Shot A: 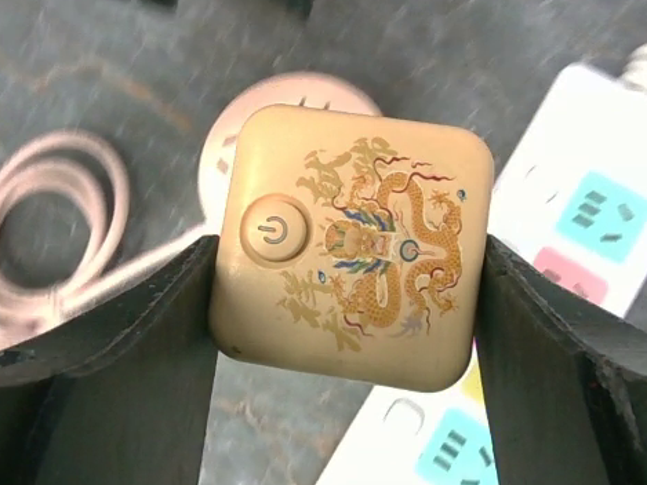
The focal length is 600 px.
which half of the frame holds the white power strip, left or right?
Right.

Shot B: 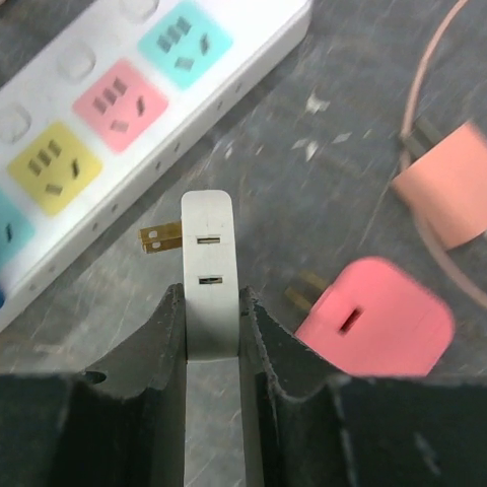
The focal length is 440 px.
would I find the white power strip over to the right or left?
Left.

